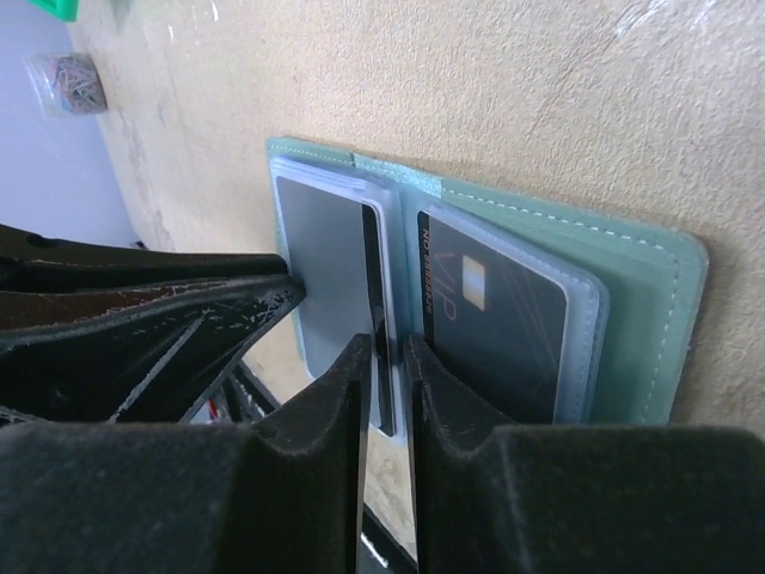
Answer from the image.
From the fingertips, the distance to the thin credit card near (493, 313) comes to 52 mm.
